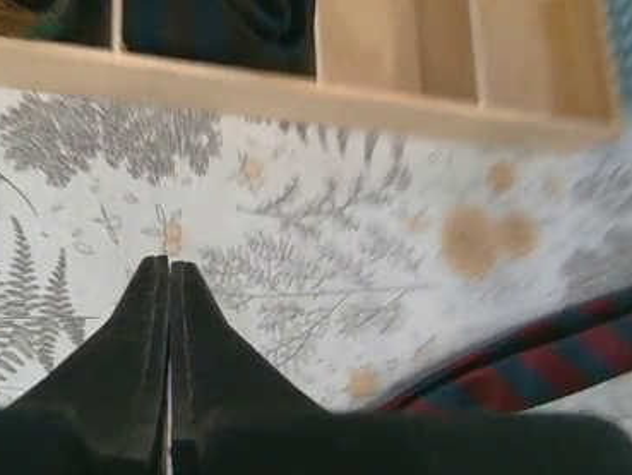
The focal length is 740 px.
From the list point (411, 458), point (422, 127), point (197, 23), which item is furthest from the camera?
point (422, 127)

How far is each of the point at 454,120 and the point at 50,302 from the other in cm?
24.9

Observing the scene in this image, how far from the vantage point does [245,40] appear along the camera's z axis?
33.8 cm

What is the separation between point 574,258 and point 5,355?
0.37 m

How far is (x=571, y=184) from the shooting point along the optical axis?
0.54m

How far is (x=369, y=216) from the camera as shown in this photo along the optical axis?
444 millimetres

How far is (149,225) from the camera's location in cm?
37.0

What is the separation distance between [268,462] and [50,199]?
0.34 m

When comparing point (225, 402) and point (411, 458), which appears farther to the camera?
point (225, 402)

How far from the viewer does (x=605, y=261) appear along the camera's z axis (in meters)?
0.54

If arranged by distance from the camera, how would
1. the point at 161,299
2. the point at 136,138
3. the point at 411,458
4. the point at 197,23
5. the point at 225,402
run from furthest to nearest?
the point at 136,138 → the point at 197,23 → the point at 161,299 → the point at 225,402 → the point at 411,458

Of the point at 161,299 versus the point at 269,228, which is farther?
the point at 269,228

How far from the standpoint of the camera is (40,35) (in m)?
0.30

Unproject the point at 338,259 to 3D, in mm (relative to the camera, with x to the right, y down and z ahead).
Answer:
(11, 12, 428)

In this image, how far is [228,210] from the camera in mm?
396

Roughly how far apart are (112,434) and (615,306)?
0.52m

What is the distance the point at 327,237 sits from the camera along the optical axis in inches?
16.80

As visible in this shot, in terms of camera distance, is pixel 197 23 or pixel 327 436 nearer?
pixel 327 436

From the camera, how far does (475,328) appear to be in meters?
0.47

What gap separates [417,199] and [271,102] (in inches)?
4.90

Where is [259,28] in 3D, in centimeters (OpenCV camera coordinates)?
(-2.6, -9.6, 33.5)

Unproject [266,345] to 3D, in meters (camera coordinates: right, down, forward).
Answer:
(-0.028, 0.057, 0.396)

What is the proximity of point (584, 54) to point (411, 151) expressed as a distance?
143 millimetres
